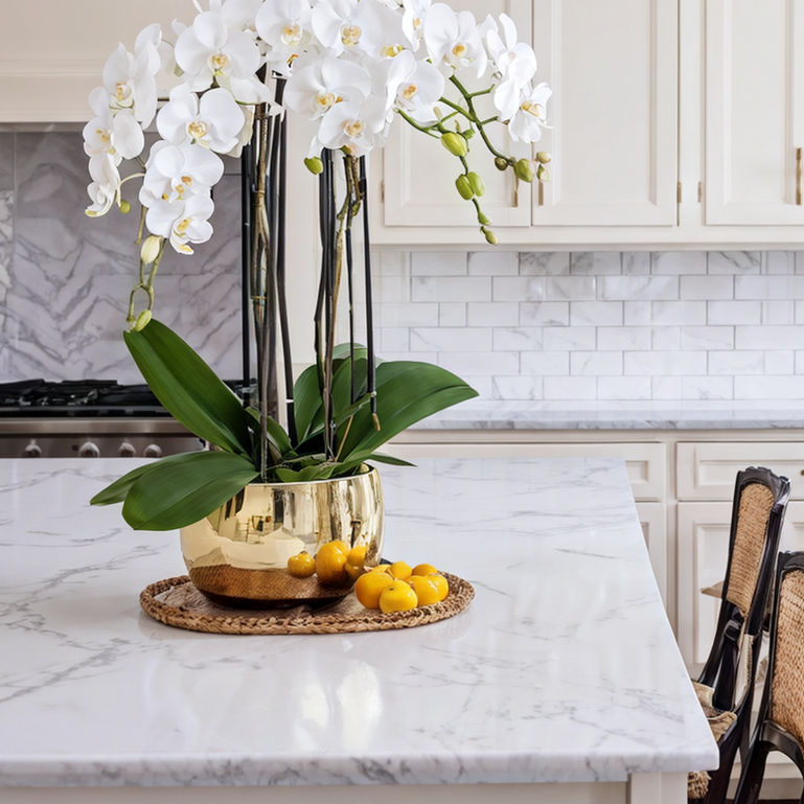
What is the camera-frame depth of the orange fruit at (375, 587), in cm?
130.6
